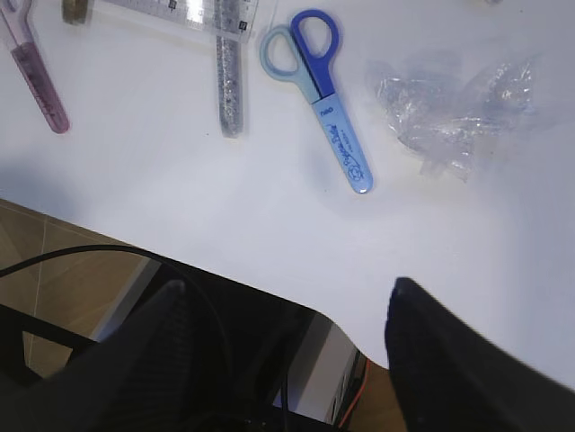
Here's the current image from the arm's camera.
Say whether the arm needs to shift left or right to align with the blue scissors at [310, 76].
right

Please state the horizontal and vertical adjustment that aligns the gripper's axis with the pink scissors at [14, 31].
left by 19.7 cm / up by 5.0 cm

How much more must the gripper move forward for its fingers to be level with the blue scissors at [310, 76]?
19.5 cm

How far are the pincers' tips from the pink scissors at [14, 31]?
32.9 cm

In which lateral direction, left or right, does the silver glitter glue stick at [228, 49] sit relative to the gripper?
left

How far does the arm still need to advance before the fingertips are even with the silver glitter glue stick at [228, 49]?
20.9 cm

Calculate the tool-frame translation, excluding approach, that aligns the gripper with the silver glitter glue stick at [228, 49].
left by 3.3 cm / up by 4.2 cm

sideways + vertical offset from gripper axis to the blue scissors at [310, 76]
right by 2.0 cm / up by 2.6 cm

